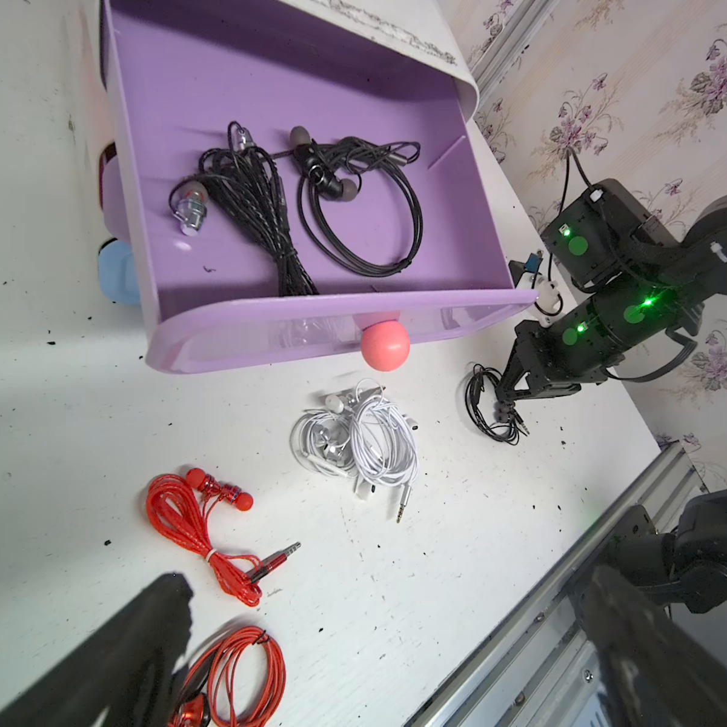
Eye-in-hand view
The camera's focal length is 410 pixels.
- how far is the pink knob located at [385, 344] away from the gripper tips
In m, please. Just the number.
= 0.109
